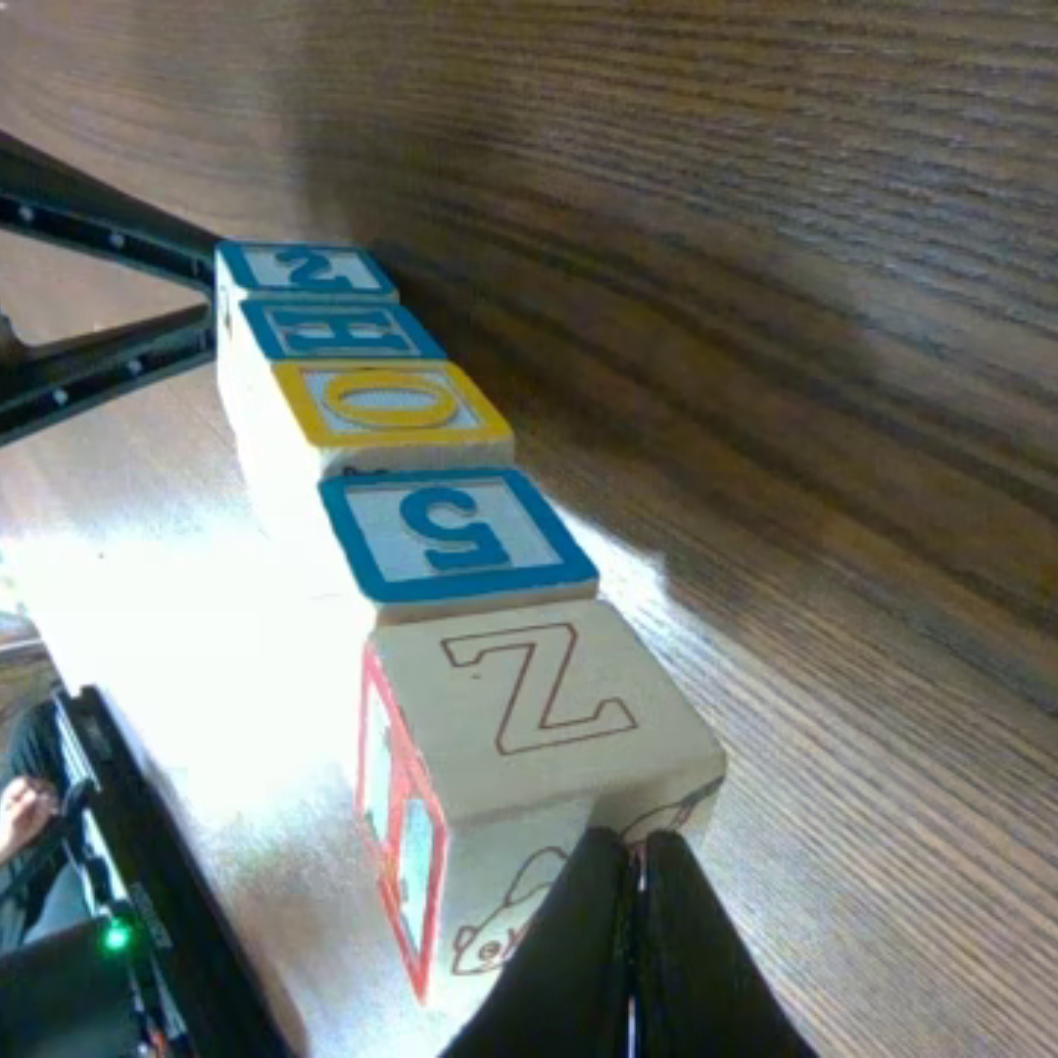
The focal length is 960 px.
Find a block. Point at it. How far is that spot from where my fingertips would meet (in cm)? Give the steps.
Where the fingertips would meet: pixel (624, 876), depth ≈ 9.5 cm
Block: pixel (539, 739), depth ≈ 9.6 cm
Forward = object depth - fingertip depth = 9.6 - 9.5 = 0.1 cm
Right of the fingertips ≈ -0.9 cm
Down from the fingertips ≈ -1.3 cm
Distance = √(forward² + right² + down²) = √(0.1² + (-0.9)² + (-1.3)²) = 1.6 cm
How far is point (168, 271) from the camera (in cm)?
19.1
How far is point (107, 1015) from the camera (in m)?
0.409
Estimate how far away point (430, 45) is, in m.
0.172
